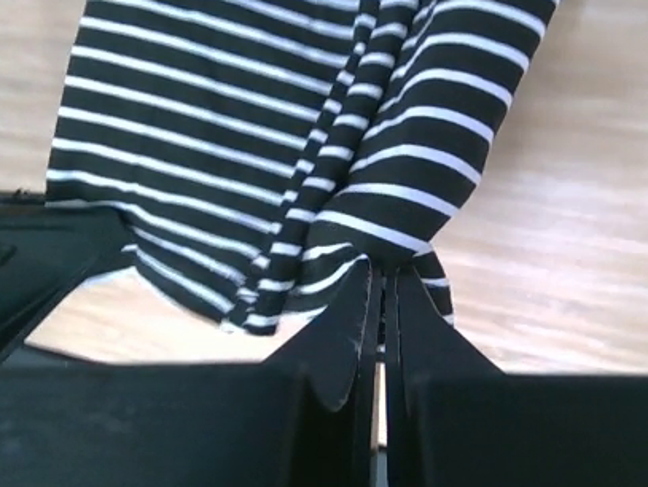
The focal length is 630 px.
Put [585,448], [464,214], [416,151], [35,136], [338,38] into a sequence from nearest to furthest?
[585,448], [416,151], [338,38], [464,214], [35,136]

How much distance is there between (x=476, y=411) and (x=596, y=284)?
0.21 metres

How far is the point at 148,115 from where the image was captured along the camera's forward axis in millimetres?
207

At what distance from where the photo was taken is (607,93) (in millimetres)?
196

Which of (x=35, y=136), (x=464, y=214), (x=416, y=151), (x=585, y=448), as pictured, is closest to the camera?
(x=585, y=448)

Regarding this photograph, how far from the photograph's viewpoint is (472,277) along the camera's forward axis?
24.5 centimetres

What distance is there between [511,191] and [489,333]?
6.2 cm

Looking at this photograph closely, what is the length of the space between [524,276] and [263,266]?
0.344 ft

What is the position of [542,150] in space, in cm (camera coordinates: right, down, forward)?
(7.7, -3.3, 21.3)

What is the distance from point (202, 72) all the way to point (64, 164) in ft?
0.18

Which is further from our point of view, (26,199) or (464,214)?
(464,214)

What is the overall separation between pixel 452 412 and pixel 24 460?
2.2cm

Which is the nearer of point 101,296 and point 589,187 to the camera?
point 589,187

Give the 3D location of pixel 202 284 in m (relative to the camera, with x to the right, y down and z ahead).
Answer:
(-0.039, 0.013, 0.210)

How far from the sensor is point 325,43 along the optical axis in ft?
0.68

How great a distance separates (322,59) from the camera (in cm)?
20.7

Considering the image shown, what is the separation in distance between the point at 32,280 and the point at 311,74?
0.11 meters

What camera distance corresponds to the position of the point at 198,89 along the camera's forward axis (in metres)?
0.21

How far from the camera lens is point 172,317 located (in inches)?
12.96

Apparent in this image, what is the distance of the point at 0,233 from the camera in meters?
0.19

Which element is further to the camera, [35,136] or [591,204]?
[35,136]

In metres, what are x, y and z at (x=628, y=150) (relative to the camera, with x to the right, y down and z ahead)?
(0.103, -0.031, 0.200)

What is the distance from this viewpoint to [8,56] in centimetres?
30.8
